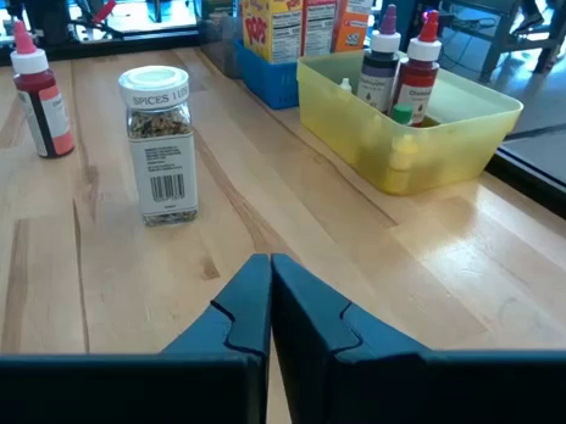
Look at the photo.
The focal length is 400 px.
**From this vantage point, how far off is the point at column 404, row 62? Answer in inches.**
15.5 inches

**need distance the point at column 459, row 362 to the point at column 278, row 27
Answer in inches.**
17.2 inches

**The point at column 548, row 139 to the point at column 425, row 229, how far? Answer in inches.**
95.9 inches

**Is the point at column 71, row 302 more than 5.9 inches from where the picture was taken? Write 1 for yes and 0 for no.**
1

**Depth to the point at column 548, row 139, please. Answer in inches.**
91.2 inches

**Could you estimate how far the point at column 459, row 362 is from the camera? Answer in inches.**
1.5 inches

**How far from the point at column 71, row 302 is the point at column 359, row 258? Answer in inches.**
7.5 inches

